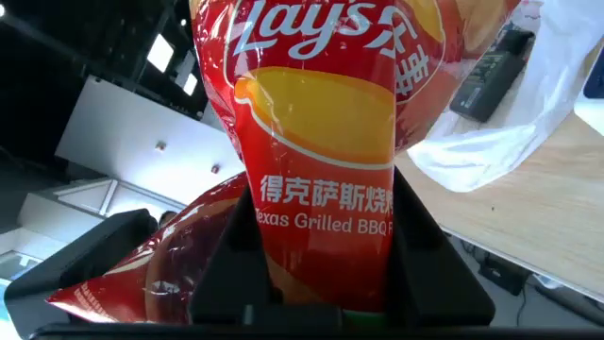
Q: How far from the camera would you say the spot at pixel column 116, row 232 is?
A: Around 18 centimetres.
